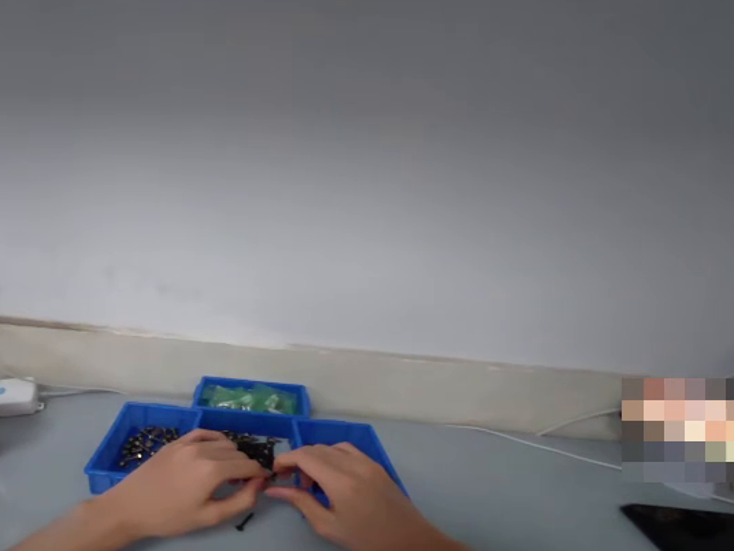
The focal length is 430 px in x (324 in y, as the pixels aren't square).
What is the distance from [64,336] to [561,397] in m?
0.68

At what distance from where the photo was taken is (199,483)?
0.27 meters

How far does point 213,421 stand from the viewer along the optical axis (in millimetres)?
465

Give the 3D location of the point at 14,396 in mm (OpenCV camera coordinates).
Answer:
(-436, 189, 424)

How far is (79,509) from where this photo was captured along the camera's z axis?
0.790 feet

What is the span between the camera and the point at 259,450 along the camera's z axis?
476 millimetres

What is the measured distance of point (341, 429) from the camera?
49.7cm

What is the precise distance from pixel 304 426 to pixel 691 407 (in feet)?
1.51

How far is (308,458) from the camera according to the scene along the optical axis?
12.20 inches

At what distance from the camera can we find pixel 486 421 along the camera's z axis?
648 millimetres

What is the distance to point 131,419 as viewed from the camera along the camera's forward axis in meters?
0.44

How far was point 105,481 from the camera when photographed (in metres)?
0.32

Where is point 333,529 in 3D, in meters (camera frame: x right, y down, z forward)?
(-0.017, 0.251, 0.295)

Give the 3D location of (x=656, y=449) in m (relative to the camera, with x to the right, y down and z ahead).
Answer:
(0.342, 0.290, 0.632)
